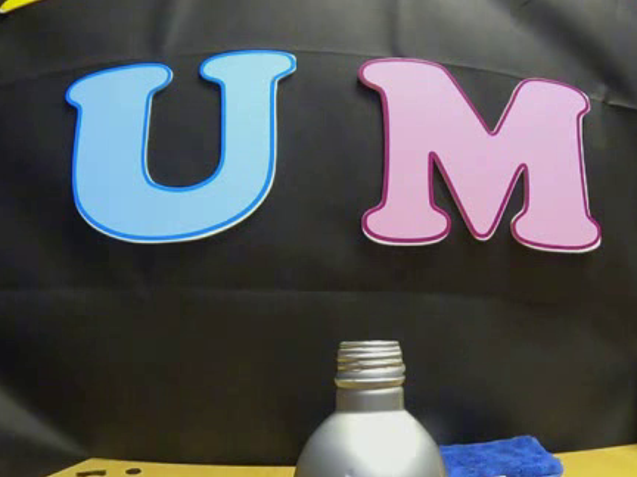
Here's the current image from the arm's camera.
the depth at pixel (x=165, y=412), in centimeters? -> 57
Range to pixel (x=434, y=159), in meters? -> 0.61
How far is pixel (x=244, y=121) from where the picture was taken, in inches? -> 24
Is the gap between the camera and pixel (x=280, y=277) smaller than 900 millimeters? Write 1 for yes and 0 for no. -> 1
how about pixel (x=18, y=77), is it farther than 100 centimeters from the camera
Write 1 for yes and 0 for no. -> 0
